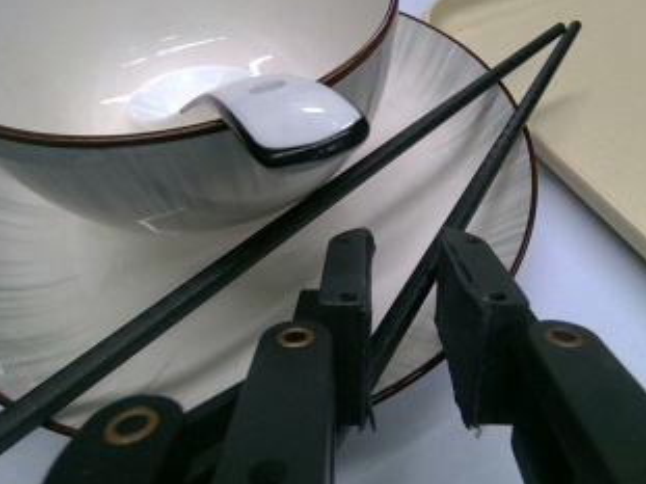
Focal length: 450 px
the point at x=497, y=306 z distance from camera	7.0 centimetres
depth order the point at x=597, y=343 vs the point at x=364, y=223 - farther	the point at x=364, y=223
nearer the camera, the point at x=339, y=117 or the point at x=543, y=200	the point at x=339, y=117
